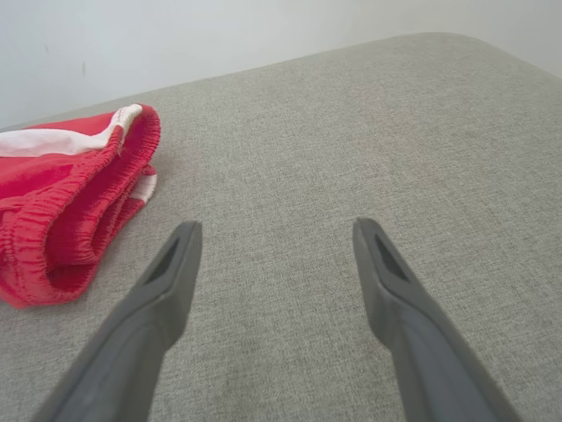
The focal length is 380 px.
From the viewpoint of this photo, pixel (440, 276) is 168 millimeters away.
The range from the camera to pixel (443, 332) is 73 millimeters.
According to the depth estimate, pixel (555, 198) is 192 millimeters from the camera.
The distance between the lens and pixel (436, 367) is 67 millimeters.
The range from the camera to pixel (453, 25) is 560 millimeters.
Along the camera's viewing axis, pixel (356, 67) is 359 millimeters out.
